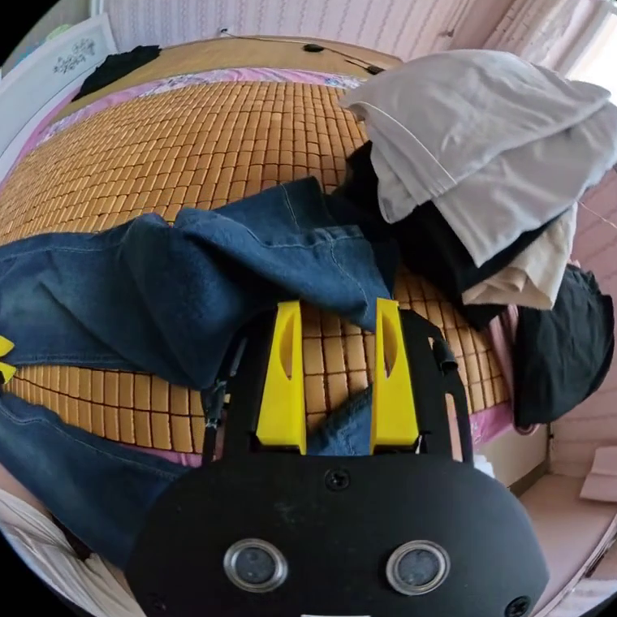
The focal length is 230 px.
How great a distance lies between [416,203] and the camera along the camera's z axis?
0.209 metres

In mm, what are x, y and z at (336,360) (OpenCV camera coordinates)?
(32, 61, 260)

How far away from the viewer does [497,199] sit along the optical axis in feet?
0.535

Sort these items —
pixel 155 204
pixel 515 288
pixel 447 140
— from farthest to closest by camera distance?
pixel 155 204 > pixel 515 288 > pixel 447 140

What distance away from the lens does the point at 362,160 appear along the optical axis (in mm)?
268

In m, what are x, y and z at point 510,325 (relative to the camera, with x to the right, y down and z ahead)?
(0.312, 0.029, 0.266)

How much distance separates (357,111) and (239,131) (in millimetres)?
290

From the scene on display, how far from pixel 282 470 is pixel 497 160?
0.293 m

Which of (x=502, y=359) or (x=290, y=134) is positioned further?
(x=290, y=134)

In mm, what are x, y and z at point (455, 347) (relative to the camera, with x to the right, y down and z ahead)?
(206, 58, 278)

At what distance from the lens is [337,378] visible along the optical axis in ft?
0.834

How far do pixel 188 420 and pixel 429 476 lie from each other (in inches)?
10.24

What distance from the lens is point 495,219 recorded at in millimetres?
172

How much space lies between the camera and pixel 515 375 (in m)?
0.250

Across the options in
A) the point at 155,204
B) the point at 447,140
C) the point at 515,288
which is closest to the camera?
the point at 447,140

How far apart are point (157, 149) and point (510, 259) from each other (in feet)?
2.104

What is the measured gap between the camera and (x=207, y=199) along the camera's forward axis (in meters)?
0.318

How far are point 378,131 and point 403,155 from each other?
4.3 cm

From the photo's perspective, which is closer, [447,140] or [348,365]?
[447,140]

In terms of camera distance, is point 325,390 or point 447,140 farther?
point 325,390

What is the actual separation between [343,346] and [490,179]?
0.816 ft

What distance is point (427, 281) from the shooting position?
0.993 feet

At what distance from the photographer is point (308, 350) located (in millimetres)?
261
